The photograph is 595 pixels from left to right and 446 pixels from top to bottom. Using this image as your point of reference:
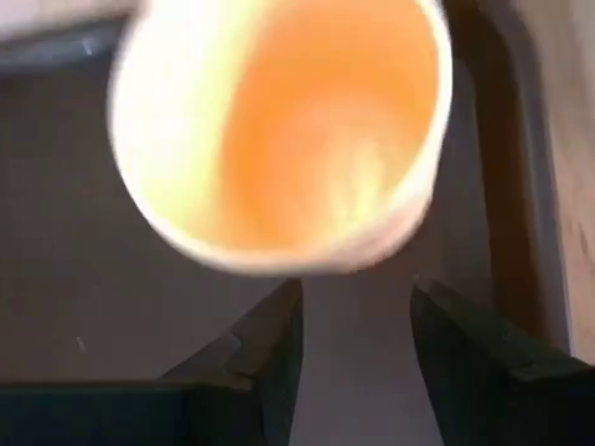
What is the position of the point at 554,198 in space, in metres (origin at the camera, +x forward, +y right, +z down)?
(0.141, 0.094, -0.009)

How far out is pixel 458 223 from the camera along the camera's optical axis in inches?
6.51

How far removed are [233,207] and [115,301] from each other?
115 millimetres

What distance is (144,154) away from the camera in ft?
0.36

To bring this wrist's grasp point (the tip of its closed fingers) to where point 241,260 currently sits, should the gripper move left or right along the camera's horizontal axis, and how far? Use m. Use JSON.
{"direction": "left", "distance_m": 0.030}

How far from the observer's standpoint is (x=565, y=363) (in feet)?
0.19

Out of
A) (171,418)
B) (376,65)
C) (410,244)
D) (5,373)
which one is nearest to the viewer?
(171,418)

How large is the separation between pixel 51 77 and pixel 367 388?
252mm

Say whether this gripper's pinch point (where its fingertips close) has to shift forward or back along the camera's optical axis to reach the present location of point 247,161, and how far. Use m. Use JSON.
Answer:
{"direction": "forward", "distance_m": 0.037}

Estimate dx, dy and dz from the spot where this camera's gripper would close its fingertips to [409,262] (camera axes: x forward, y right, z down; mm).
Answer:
(61, 32, -2)

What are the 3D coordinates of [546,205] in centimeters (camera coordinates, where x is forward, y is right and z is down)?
(14.1, 9.1, -0.7)

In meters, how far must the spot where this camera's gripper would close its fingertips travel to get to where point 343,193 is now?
0.05

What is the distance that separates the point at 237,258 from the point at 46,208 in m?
0.19

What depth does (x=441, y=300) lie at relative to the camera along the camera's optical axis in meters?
0.09

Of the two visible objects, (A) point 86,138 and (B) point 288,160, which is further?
(A) point 86,138

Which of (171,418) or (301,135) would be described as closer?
(171,418)

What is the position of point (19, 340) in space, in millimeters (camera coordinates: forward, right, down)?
(229, -154, 65)

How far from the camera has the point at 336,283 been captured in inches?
7.04

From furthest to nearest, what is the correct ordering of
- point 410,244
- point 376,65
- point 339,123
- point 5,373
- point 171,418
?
point 5,373 > point 410,244 > point 339,123 > point 376,65 > point 171,418

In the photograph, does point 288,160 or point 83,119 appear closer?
point 288,160

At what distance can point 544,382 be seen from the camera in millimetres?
52

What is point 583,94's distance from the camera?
0.525 ft

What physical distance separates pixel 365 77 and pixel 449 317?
0.291 feet

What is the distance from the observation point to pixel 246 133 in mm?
145

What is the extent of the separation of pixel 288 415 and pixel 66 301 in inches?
7.41

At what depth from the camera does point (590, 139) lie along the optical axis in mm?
157

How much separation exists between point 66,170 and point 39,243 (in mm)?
44
